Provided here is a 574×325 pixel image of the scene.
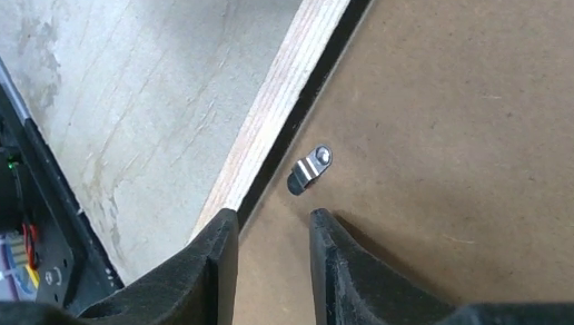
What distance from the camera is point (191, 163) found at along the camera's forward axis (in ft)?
0.719

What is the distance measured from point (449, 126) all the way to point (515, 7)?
0.030 metres

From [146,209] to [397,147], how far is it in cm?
16.5

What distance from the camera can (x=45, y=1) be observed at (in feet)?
1.052

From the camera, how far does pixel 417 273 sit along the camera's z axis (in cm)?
13.1

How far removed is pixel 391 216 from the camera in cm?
13.5

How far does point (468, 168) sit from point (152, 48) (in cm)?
16.7

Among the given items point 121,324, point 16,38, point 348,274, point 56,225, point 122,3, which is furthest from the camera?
point 16,38

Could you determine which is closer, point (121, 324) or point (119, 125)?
point (121, 324)

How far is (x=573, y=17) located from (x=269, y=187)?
10.3 centimetres

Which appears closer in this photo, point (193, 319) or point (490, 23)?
point (193, 319)

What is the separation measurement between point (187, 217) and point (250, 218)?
60mm

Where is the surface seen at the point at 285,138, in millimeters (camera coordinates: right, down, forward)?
(-1, -8, 155)

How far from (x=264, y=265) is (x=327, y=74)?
7.4 cm

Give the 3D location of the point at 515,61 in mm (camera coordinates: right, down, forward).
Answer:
(51, -22, 108)

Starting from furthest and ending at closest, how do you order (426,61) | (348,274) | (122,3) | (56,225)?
(56,225), (122,3), (426,61), (348,274)

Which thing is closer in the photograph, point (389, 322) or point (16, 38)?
point (389, 322)

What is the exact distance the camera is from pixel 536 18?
0.340 feet

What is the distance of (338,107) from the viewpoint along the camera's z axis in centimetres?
14.4

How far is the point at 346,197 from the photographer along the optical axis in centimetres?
14.6

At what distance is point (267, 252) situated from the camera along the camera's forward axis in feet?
0.571

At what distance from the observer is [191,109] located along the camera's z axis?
0.213 meters

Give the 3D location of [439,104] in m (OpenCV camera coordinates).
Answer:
(0.038, -0.015, 0.121)
